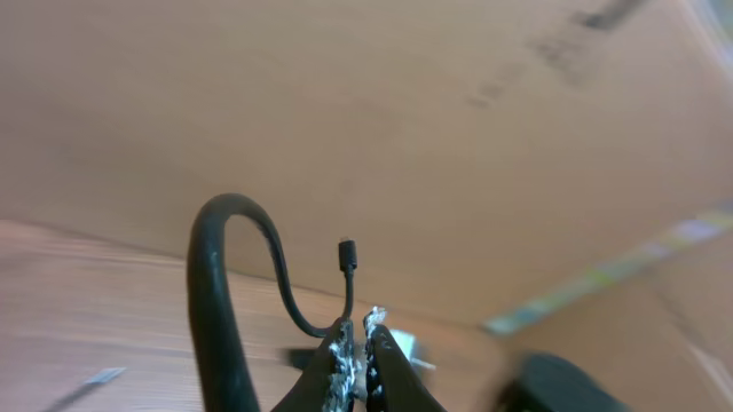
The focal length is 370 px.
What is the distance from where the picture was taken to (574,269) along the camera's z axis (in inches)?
35.72

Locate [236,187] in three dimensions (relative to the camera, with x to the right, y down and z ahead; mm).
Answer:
(-201, -30, 570)

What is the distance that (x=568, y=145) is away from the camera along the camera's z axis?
0.598m

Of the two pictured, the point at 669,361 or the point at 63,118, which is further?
the point at 669,361

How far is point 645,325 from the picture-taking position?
33.04 inches

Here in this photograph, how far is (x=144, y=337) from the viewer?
56.0cm

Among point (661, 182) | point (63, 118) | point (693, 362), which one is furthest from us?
point (693, 362)

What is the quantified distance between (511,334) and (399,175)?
0.761 m

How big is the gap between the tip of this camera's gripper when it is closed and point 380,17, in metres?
0.407

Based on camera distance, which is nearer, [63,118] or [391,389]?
[391,389]

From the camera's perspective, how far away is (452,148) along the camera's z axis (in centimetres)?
57.2

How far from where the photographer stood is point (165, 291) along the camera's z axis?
0.621 meters

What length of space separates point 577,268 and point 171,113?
0.918 meters

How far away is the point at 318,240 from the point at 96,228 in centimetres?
35.8

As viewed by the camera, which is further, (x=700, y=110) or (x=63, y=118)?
(x=700, y=110)

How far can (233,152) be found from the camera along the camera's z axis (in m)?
0.523

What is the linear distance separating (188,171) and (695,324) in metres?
1.017

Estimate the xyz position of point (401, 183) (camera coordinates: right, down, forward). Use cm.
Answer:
(5.5, -3.7, 61.3)

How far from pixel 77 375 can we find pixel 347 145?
1.554ft

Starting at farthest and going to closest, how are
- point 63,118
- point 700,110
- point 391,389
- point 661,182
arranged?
point 661,182 > point 700,110 > point 63,118 > point 391,389

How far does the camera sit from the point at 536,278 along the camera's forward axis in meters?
0.917

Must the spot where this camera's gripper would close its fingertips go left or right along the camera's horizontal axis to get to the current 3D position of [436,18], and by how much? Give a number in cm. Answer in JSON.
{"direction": "right", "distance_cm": 8.0}

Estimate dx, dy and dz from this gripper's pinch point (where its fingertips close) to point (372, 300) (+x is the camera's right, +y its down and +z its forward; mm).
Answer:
(13, 188, 784)

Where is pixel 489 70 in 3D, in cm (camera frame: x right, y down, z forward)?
(15.9, -17.7, 48.3)

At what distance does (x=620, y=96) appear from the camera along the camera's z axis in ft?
1.759

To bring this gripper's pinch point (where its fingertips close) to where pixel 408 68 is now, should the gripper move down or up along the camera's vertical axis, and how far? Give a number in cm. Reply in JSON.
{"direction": "up", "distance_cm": 20.7}

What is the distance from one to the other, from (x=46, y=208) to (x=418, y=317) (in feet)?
2.606
